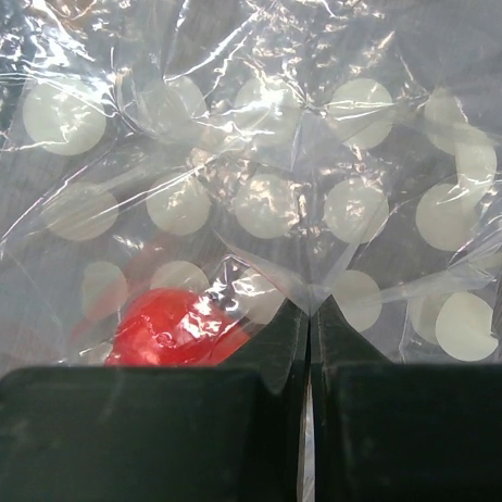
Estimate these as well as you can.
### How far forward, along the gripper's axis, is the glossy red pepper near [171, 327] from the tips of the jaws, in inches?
Approx. 0.4 inches.

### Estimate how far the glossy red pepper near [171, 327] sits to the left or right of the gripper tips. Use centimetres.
It's 6.1 centimetres left.

